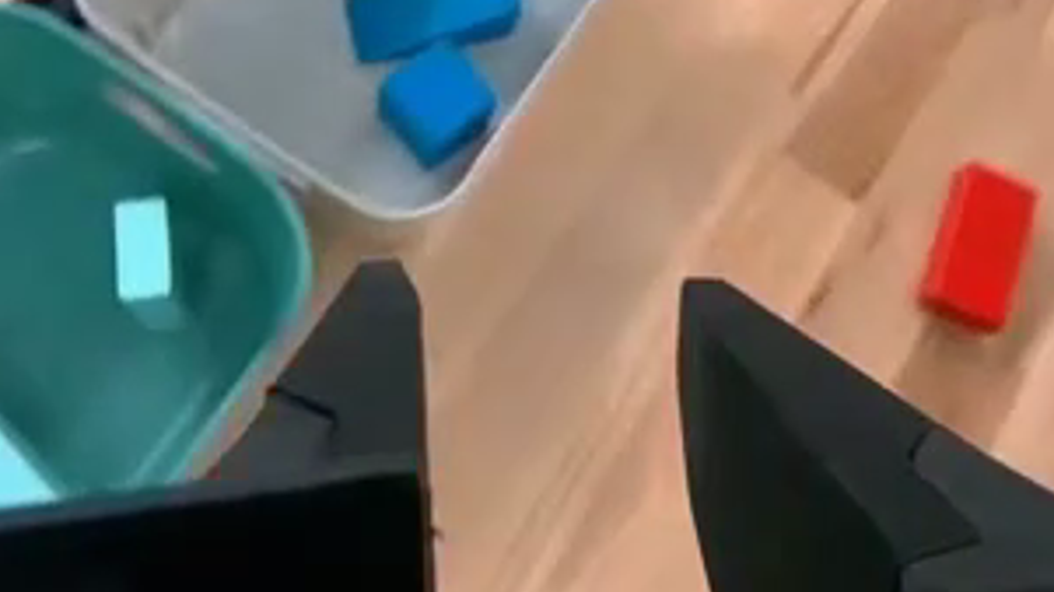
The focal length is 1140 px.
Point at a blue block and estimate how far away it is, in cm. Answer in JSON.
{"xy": [446, 1], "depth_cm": 42.3}
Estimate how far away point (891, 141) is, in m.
0.46
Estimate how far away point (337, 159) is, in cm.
41.3
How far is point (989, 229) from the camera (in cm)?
43.6
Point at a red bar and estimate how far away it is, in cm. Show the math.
Position in the image: (975, 257)
Endpoints: (939, 234), (1023, 259)
Span in the image = √((1023 − 939)² + (259 − 234)²) = 88 px
Real span ≈ 3.4 cm
Depth = focal length × real span / span in the image = 1140 × 3.4 / 88 = 44.0 cm
